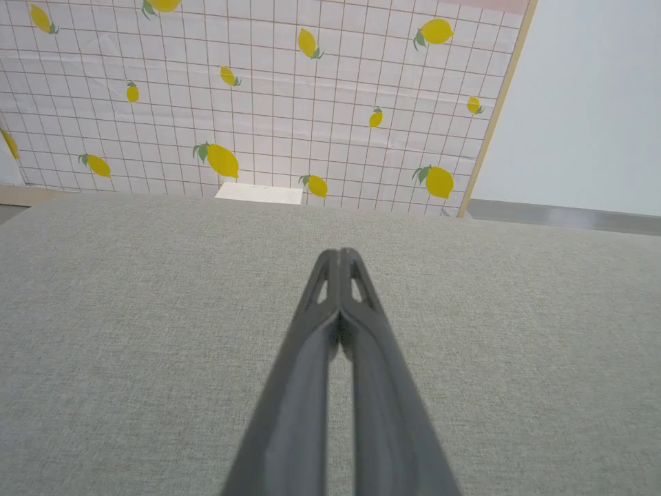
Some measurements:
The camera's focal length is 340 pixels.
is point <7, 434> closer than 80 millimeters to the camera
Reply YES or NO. NO
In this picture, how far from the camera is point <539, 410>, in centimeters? 21.7 centimeters
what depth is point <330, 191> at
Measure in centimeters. 96.0 centimeters
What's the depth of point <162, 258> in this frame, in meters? 0.308 meters
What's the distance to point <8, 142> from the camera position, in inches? 34.1 inches
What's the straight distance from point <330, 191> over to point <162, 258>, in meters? 0.692 meters
